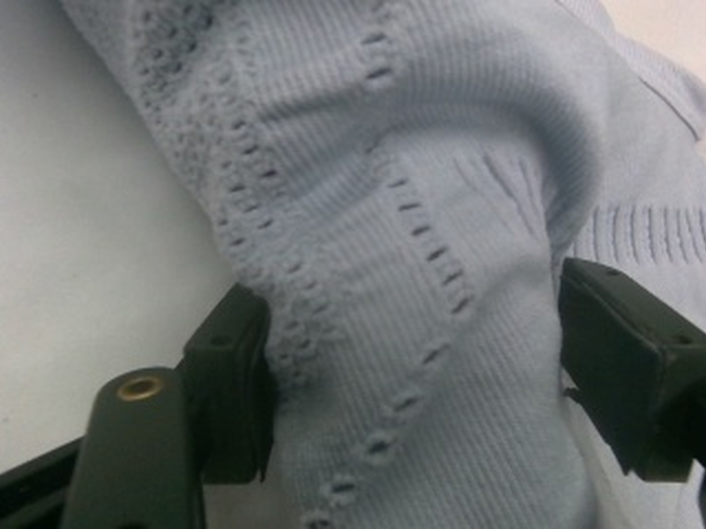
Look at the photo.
The direct distance between the cloth at pixel (433,221) and the point at (100,360) works out to 6.6 centimeters.
From the point at (548,426) to the point at (678,450) it is 1.8 centimeters.
In the real scene, the point at (327,179) and the point at (100,395) are separated by 4.5 centimeters, point to point.
The real-world distance between the point at (351,281) and the point at (499,47) is approximately 4.5 centimeters.
From the lens, the cloth at pixel (433,221) is about 7.4 centimeters away.
The image puts the point at (351,281) at a depth of 7.2 centimeters.
